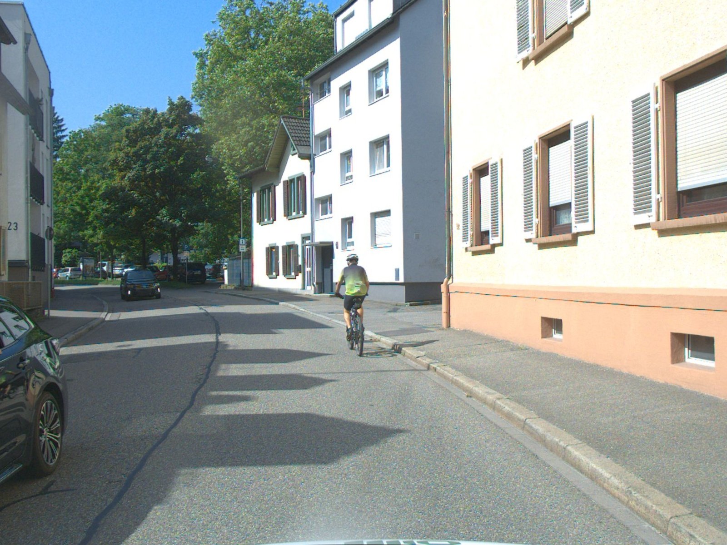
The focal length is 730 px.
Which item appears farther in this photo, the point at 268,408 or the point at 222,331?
the point at 222,331

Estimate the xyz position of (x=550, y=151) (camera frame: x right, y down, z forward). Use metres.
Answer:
(2.98, -1.85, 11.69)

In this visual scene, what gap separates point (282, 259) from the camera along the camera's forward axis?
40.1m

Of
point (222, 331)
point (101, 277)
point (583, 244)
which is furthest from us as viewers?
point (101, 277)

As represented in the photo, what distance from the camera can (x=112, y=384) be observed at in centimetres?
1033

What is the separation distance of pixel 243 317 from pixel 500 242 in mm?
11516

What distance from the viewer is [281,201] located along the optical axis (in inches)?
1576

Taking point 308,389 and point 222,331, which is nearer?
point 308,389

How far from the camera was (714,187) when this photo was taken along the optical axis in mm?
8013

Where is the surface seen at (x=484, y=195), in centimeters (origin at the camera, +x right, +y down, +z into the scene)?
(246, -151, 1497)

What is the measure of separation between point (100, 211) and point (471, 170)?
55.3 metres

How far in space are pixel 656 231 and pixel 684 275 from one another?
75 centimetres

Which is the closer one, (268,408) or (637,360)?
(268,408)

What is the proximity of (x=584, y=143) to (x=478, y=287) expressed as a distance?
496cm

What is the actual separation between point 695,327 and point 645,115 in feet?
8.24

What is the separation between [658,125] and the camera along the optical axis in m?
8.40

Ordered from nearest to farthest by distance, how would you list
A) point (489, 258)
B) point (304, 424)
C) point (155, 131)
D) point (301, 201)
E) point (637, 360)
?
point (304, 424) < point (637, 360) < point (489, 258) < point (301, 201) < point (155, 131)

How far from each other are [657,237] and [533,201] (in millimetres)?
3553

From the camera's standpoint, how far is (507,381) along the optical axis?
9.09 m

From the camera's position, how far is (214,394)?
9.05 metres

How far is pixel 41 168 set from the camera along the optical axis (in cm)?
3410

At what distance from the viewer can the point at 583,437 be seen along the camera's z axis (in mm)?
6290

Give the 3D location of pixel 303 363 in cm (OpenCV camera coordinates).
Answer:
(-99, 143, 1207)
